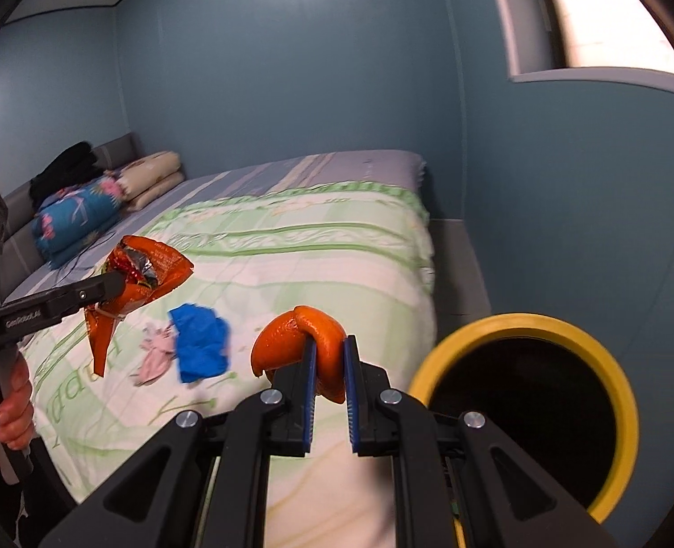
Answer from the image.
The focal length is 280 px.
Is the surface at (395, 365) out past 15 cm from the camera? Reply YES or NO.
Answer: YES.
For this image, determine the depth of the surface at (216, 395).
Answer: About 27.2 cm.
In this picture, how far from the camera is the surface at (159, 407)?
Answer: Around 25.9 cm.
